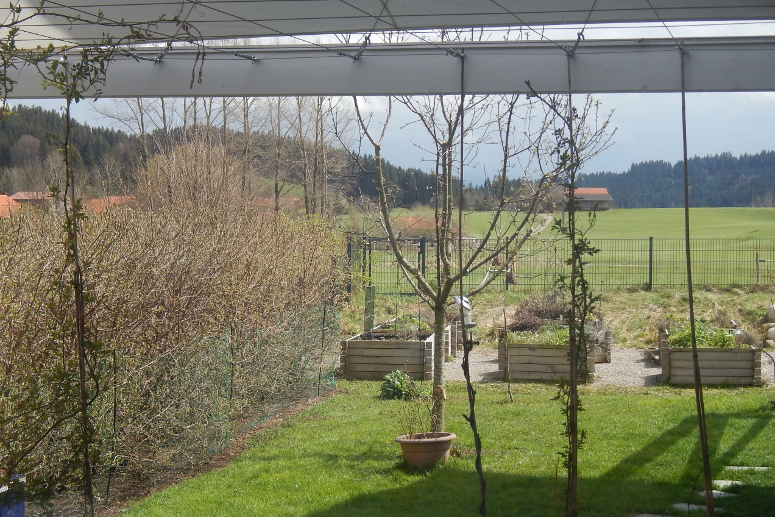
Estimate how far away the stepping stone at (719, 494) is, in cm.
1196.5
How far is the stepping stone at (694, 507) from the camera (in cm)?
1141.6
